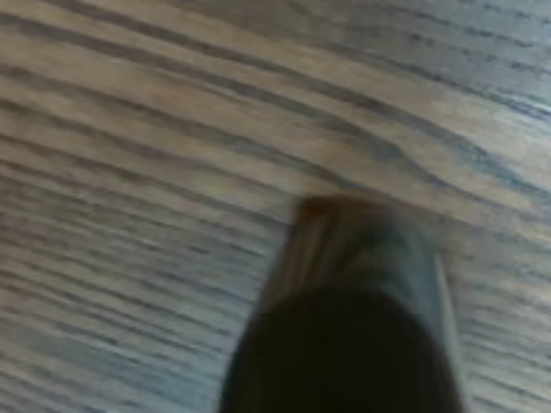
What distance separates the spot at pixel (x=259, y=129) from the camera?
Approximately 159 mm.
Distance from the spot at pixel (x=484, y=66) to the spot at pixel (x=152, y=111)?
Somewhere around 61 mm.
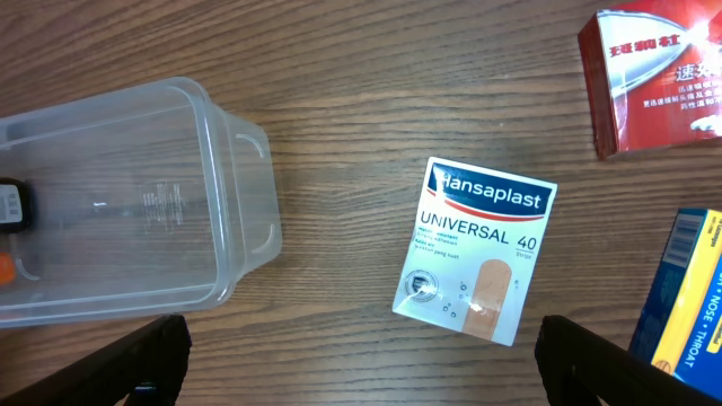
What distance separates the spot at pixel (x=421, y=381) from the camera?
Approximately 277 mm.
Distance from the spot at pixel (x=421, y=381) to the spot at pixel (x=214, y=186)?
Somewhere around 208 mm.
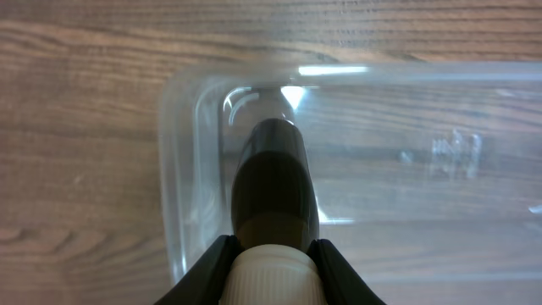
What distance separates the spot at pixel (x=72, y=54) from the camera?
Approximately 194 mm.
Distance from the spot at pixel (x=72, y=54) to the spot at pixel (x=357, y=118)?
Somewhere around 214 mm.
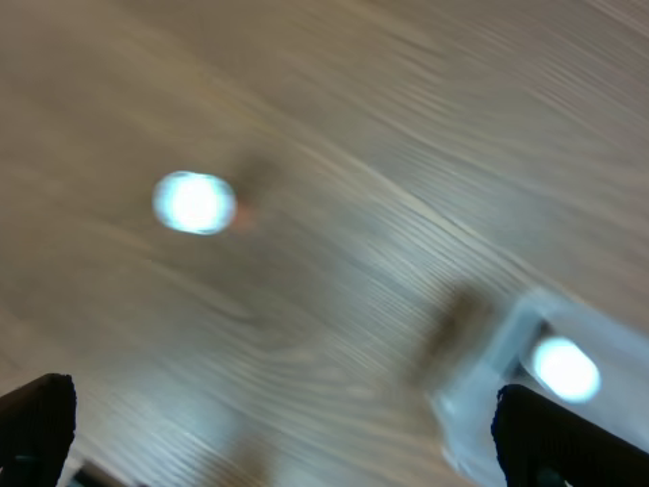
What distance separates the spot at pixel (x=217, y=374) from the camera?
Approximately 379 mm.
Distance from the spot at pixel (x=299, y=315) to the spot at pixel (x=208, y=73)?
Somewhere around 225 mm.
